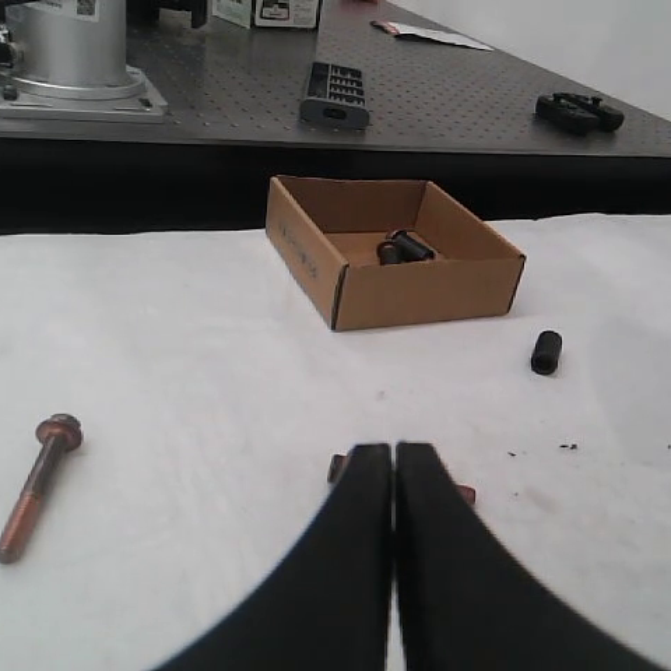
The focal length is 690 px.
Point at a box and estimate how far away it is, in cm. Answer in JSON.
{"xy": [336, 264], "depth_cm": 45.6}
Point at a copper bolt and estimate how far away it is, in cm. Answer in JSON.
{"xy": [59, 434], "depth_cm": 32.8}
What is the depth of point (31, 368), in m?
0.384
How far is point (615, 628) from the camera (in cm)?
30.3
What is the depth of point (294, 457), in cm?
35.8
